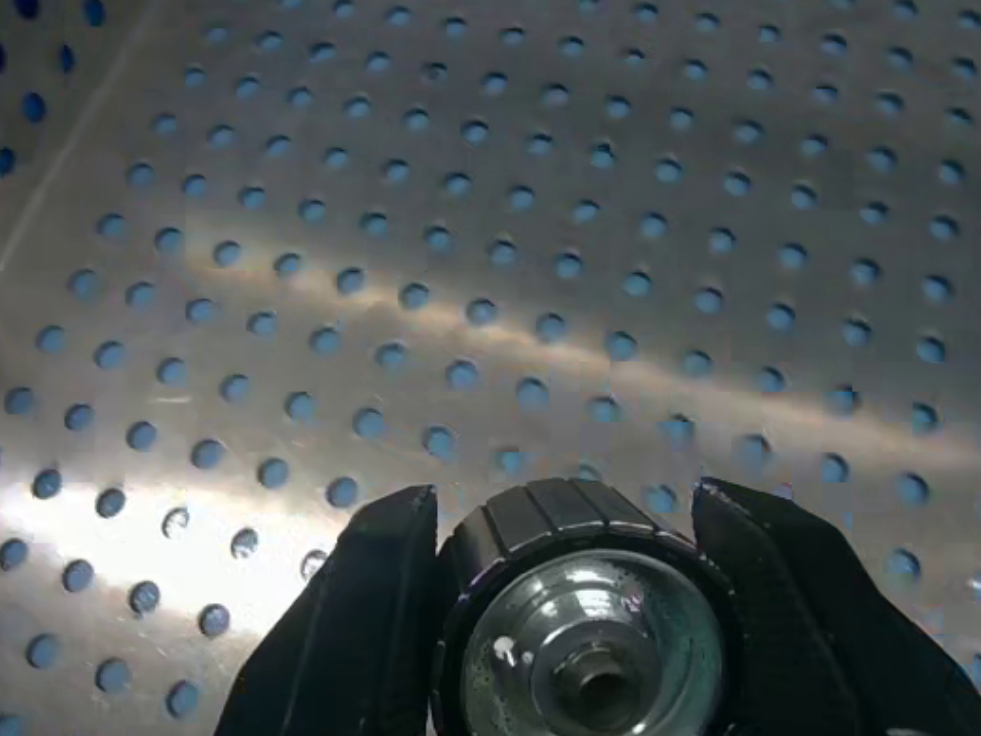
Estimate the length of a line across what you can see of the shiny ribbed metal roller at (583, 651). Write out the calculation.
Actual span ~ 3.3 cm
Edge pixels: (439, 644), (736, 659)
Span in pixels = sqrt((736 - 439)**2 + (659 - 644)**2) = 297 px
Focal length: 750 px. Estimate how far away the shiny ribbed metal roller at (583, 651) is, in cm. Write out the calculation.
Depth = focal length * actual span / span in pixels = 750 * 3.3 / 297 = 8.3 cm
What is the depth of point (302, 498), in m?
0.17
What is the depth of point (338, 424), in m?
0.17
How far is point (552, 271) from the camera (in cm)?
18.5
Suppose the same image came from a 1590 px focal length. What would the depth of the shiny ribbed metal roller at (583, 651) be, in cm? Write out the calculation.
Depth = focal length * actual span / span in pixels = 1590 * 3.3 / 297 = 17.7 cm
